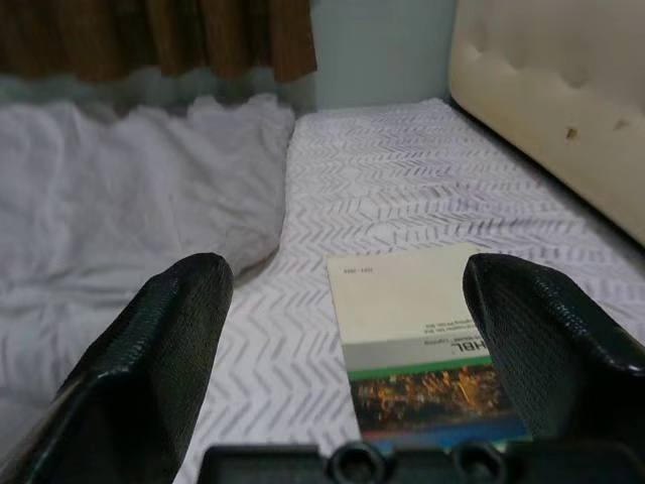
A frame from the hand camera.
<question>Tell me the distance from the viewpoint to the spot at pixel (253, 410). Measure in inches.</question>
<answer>The spot at pixel (253, 410) sits about 14.1 inches away.</answer>
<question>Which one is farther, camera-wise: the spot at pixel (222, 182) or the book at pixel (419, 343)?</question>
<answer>The spot at pixel (222, 182) is further away.</answer>
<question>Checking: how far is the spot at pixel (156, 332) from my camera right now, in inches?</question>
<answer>Depth: 2.6 inches.</answer>
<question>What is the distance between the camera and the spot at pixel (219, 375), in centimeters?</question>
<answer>38.8 centimeters from the camera.</answer>
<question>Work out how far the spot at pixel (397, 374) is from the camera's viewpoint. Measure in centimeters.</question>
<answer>Around 38.2 centimeters.</answer>
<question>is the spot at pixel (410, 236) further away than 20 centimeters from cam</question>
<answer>Yep</answer>
